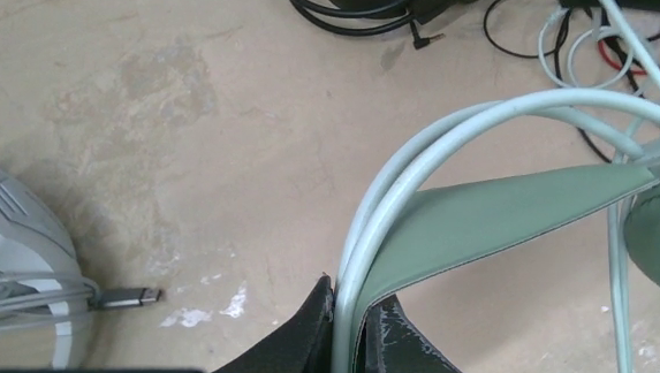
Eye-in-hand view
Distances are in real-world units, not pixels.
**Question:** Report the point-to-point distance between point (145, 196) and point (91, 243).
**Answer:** 5.7 centimetres

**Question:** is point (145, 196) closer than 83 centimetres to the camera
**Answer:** yes

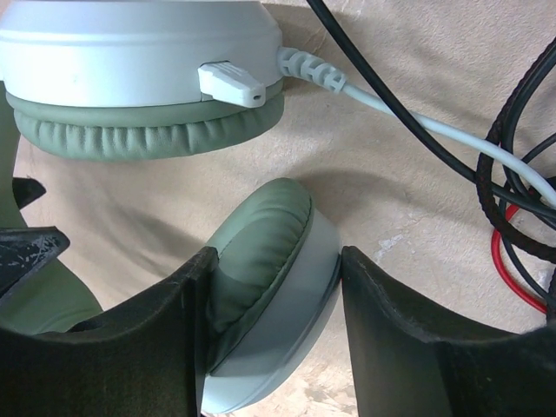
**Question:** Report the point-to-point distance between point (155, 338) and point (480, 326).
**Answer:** 6.5 centimetres

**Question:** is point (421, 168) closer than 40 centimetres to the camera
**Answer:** yes

